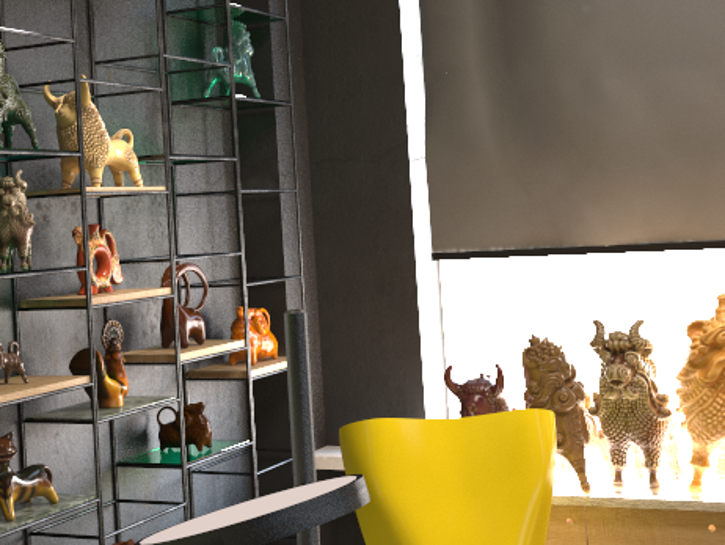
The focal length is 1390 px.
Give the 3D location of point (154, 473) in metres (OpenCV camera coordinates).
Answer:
(-0.73, 0.70, 4.86)

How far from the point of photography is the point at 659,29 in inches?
203

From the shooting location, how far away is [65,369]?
437cm

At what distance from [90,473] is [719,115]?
2555 mm

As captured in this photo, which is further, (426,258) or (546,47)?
(426,258)

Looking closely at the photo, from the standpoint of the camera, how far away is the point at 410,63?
5621 millimetres

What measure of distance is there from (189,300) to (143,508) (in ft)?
2.39

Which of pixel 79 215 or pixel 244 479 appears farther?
pixel 244 479

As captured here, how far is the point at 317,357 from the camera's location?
226 inches

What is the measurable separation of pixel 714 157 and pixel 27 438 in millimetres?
2632

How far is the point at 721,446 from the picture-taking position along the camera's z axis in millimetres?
4868

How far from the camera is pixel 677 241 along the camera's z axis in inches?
205

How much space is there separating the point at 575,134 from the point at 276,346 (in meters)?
1.38

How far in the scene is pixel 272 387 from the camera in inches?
218

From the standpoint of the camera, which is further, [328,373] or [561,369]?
[328,373]

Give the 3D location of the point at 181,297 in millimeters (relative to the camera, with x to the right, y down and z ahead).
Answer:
(-662, 92, 5054)

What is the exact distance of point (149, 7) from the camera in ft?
16.2

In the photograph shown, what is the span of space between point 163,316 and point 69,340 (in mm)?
390

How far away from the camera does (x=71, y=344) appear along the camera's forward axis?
441 centimetres

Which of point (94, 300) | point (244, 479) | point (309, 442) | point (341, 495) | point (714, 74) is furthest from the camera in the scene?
point (244, 479)

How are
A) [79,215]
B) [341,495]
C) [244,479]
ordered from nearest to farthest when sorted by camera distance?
[341,495] → [79,215] → [244,479]

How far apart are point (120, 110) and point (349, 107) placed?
3.99 ft

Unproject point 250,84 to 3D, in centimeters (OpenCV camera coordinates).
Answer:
(-43, -72, 527)
